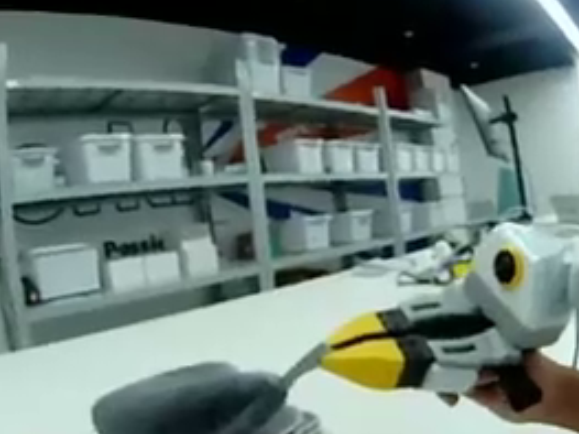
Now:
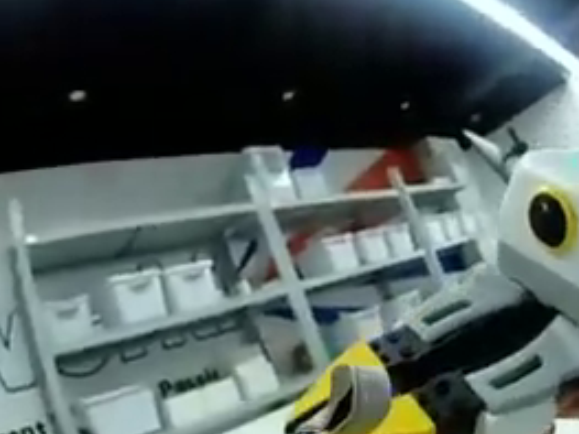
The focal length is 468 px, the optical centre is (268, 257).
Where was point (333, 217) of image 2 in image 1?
[309, 117]
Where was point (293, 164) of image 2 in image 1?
[284, 58]
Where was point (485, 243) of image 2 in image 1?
[447, 186]
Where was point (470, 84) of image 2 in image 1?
[478, 34]
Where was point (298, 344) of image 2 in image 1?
[245, 232]
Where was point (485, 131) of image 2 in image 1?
[480, 81]
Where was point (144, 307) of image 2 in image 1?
[109, 169]
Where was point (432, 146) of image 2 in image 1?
[424, 78]
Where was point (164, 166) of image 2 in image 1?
[156, 31]
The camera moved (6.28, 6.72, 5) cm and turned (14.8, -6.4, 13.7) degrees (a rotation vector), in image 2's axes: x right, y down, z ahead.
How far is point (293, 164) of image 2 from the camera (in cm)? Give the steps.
Same point in image 1: (284, 58)
Lens distortion: too large to triangulate
Depth ≈ 429.4 cm
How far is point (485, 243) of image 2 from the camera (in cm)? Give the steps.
Same point in image 1: (447, 186)
Lens distortion: too large to triangulate
Depth ≈ 476.3 cm
